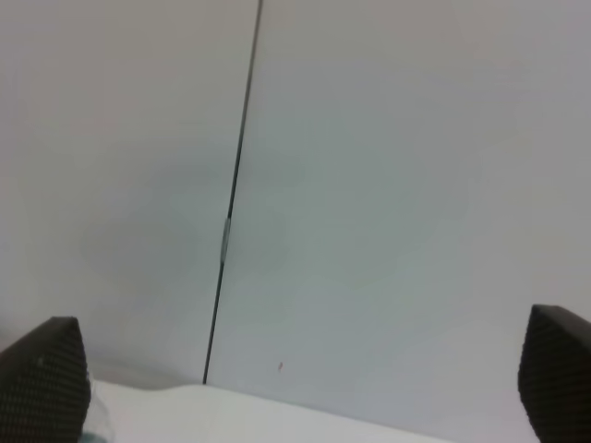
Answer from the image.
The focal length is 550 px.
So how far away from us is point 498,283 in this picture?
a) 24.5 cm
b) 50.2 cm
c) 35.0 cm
b
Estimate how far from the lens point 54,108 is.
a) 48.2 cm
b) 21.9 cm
a
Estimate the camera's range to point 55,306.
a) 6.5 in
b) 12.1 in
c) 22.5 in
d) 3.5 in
c
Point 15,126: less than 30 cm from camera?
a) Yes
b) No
b
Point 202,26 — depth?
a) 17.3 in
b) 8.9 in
a
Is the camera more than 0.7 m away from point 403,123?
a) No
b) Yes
a
